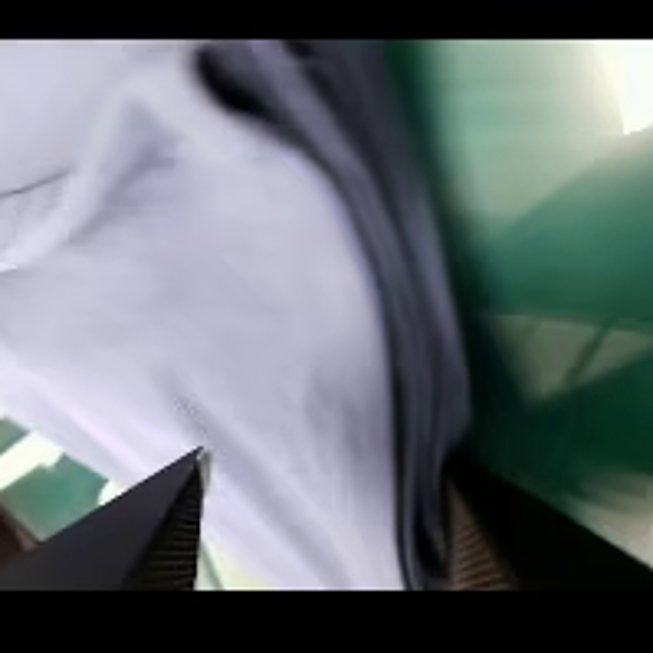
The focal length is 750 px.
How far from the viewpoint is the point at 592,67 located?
0.124 m

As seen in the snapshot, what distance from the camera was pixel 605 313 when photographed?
144 mm

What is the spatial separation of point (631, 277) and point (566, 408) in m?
0.033

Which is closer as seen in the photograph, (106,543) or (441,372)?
(106,543)

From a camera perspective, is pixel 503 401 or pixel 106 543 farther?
pixel 503 401

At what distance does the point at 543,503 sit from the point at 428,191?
63 millimetres

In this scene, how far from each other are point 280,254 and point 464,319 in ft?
0.138

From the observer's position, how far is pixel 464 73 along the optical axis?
13.6 cm

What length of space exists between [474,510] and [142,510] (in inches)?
2.46

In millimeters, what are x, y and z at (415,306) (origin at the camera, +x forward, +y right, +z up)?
(159, 18, 4)

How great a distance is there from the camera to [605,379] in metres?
0.150

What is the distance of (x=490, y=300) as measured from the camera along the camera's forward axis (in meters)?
0.155

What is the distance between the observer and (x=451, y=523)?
0.546ft

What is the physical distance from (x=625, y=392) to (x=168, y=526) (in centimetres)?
9.0

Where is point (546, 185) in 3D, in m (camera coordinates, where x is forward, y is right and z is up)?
(0.138, 0.039, 0.025)

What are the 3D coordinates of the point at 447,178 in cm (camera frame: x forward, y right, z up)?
(14.6, 2.3, 2.8)

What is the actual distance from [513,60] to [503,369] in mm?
62

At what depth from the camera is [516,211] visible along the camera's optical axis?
0.143m

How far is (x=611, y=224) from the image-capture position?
13.5cm

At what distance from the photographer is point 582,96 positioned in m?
0.127
